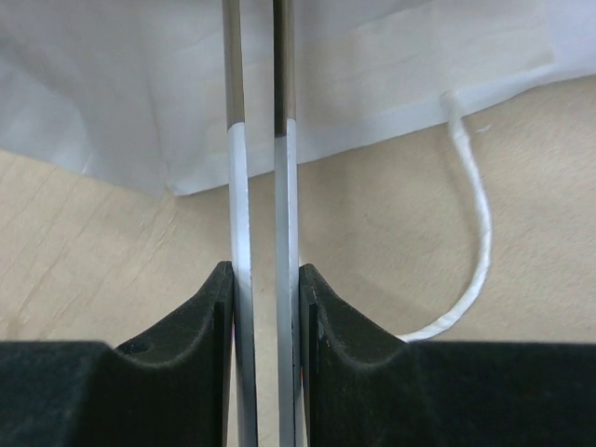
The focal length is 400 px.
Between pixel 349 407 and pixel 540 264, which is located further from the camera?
pixel 540 264

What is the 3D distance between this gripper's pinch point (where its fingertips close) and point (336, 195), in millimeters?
56

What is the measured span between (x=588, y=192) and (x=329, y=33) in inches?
5.05

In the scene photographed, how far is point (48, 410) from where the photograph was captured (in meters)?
0.030

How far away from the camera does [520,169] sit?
169 millimetres

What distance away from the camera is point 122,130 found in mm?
164

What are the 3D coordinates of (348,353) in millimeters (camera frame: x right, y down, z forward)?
(8, 22, 68)

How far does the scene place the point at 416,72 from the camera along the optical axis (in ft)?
0.591

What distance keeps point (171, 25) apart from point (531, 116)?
0.177 meters

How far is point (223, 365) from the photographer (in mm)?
96

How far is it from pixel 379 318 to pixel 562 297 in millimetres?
71

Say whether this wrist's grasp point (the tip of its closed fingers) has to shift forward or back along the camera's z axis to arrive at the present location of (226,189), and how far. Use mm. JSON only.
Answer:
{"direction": "forward", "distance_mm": 51}

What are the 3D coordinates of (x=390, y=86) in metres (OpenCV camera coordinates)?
(0.041, -0.061, 0.183)

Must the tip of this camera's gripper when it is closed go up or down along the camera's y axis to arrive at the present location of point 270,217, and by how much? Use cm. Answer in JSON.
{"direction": "up", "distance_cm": 2.1}

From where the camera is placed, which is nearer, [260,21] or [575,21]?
[575,21]

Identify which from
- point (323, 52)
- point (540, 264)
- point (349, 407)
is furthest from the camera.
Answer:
point (323, 52)

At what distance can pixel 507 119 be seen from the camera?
17.2cm

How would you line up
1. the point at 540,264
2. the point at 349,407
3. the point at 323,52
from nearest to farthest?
the point at 349,407, the point at 540,264, the point at 323,52

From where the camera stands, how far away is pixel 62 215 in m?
0.223

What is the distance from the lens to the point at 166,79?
0.691 ft

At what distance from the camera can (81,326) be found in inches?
8.51

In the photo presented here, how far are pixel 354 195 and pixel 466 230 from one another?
0.049 meters

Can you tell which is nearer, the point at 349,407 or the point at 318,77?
the point at 349,407

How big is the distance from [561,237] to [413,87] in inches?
3.38

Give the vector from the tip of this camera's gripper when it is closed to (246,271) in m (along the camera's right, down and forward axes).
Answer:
(-0.006, -0.002, -0.019)

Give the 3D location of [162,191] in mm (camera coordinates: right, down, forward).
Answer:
(-72, -17, 208)

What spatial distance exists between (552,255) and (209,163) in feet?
0.514
